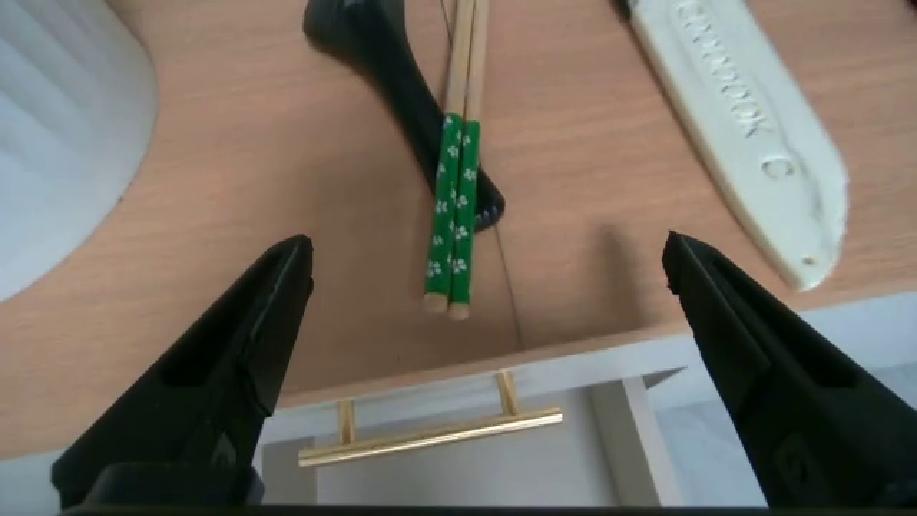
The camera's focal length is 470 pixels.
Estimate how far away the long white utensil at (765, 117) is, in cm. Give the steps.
Actual size ≈ 4.7 cm
Edge pixels: (700, 156), (803, 96)
Size in pixels = √((803 - 700)² + (156 - 96)²) = 119 px
Depth = focal length · actual size / size in pixels = 470 · 4.7 / 119 = 18.6 cm
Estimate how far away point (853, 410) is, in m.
0.072
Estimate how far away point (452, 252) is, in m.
0.163
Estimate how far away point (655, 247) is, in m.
0.167
